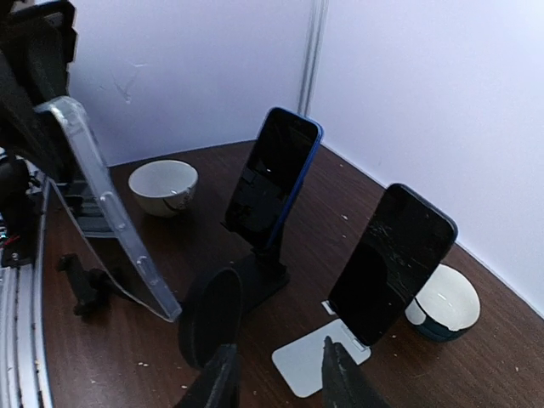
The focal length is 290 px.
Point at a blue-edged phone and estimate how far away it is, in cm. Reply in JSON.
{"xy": [287, 142], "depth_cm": 28.5}
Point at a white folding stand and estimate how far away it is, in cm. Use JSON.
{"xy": [299, 360], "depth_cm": 29.1}
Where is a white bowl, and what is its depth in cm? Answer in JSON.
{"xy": [163, 184], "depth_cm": 49.3}
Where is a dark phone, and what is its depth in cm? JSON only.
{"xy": [409, 235], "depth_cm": 20.4}
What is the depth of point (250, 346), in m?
0.307
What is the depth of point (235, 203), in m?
0.327
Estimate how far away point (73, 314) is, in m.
0.290
